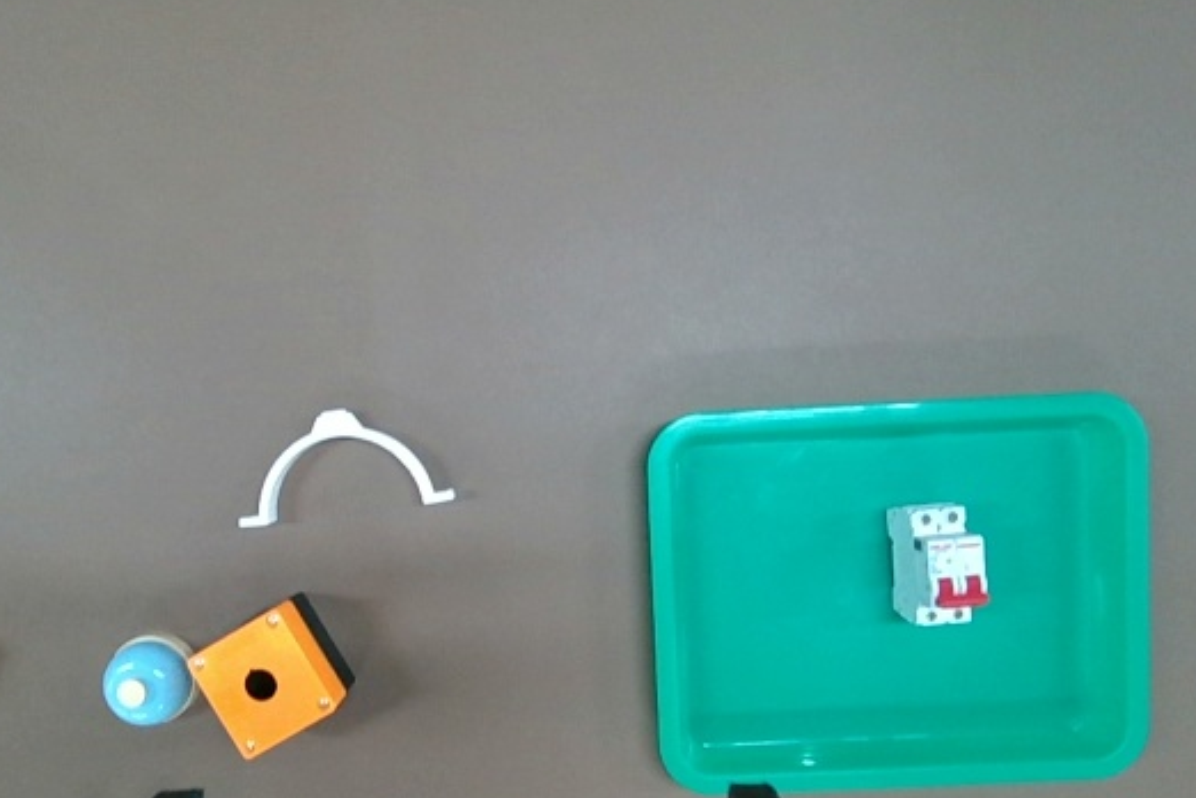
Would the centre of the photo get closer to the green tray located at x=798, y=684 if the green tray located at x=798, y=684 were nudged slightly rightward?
no
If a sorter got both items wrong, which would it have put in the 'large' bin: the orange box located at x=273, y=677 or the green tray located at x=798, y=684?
the orange box
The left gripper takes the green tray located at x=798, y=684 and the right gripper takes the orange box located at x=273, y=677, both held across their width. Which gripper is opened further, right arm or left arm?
left arm
